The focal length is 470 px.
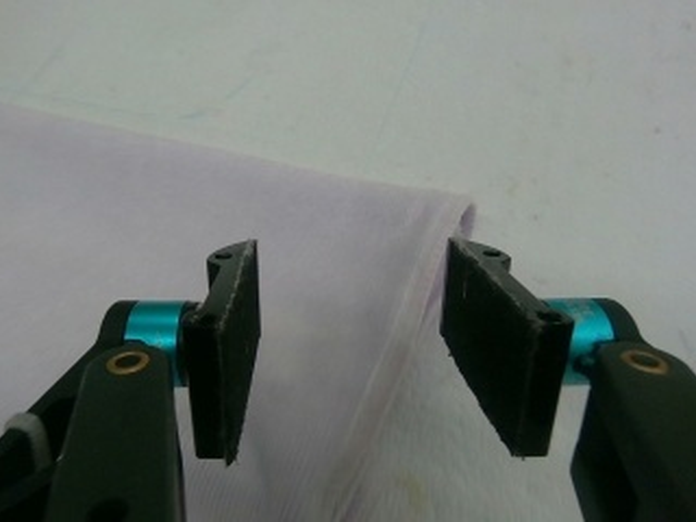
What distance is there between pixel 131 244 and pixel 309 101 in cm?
9.8

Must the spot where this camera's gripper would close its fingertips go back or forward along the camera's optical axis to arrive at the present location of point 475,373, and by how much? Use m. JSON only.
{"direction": "back", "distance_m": 0.022}

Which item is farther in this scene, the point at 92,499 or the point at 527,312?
the point at 527,312

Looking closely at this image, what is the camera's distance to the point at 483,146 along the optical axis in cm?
18.2

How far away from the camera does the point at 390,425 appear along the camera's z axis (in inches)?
5.59

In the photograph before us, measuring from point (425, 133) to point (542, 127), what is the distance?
4.2 cm

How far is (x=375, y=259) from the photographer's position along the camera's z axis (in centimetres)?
16.7

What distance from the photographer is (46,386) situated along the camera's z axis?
0.535 feet

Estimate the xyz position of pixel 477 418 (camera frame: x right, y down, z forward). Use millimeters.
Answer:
(37, 45, 140)

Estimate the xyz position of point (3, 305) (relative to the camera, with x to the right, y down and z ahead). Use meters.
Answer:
(-0.142, 0.018, 0.182)

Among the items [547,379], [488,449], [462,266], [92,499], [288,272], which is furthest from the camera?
[288,272]

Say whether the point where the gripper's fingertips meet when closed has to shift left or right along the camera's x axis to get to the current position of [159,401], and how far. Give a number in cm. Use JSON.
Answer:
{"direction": "left", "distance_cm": 2.2}

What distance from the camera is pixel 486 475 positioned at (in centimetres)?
13.3

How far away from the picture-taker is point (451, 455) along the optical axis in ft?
0.447

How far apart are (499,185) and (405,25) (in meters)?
0.098

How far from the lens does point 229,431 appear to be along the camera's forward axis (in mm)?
77

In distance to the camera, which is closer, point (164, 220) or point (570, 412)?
point (570, 412)

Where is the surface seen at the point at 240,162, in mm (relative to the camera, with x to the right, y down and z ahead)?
(-46, -42, 197)

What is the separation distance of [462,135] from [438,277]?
0.061 meters

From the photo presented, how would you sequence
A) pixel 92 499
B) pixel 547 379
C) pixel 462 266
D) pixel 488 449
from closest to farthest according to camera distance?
pixel 92 499 → pixel 547 379 → pixel 462 266 → pixel 488 449

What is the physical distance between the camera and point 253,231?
0.592 ft

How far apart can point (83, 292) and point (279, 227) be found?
8.3cm

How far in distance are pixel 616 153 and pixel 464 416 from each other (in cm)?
10.7

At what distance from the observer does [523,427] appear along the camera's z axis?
0.247 feet

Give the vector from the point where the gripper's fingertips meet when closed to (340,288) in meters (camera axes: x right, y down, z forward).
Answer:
(-0.001, 0.003, 0.052)

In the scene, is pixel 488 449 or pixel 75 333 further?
pixel 75 333

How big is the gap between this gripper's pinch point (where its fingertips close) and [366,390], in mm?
49
